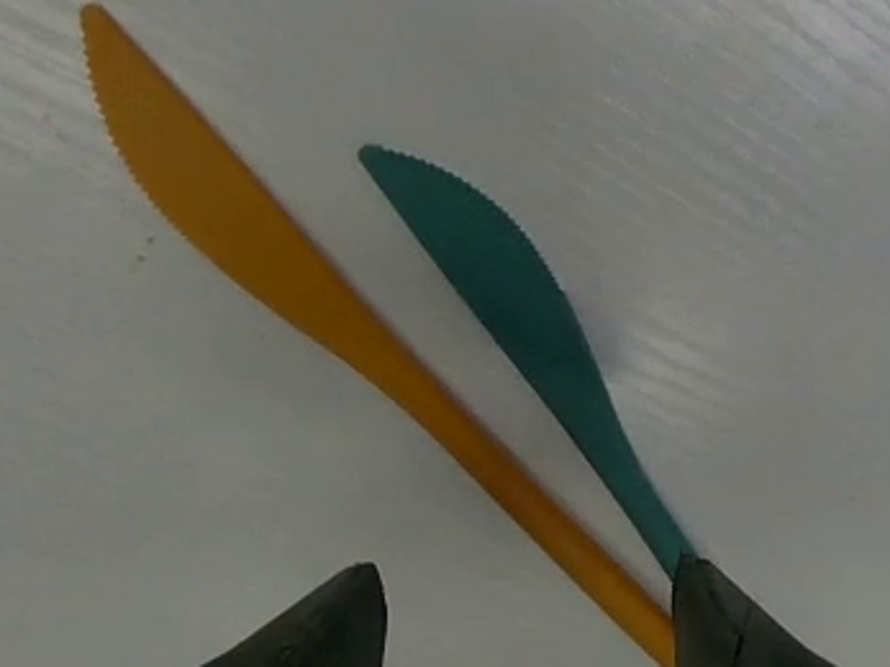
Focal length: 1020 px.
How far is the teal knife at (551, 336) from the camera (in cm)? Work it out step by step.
Real size ≈ 1.3 cm
Edges: (513, 365), (575, 319)
Size in the image = √((575 - 513)² + (365 - 319)²) = 77 px
Distance from the camera = focal length · real size / size in the image = 1020 · 1.3 / 77 = 17.2 cm
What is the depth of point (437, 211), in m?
0.155
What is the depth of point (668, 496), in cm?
19.0
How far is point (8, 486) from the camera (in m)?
0.175
